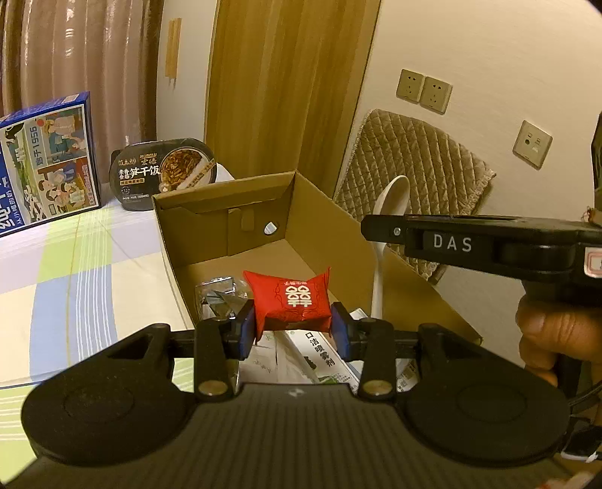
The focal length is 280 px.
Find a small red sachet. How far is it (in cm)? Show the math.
Location: (285, 302)
Endpoints: (254, 305), (328, 303)
Size in the image = sqrt((328 - 254)^2 + (305 - 303)^2) = 74 px
Actual size: about 4.0 cm
Depth = focal length * actual size / size in the image = 280 * 4.0 / 74 = 15.1 cm
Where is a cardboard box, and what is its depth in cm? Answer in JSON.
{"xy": [212, 228], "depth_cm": 38.2}
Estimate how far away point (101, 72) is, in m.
0.880
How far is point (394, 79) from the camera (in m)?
0.700
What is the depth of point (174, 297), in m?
0.354
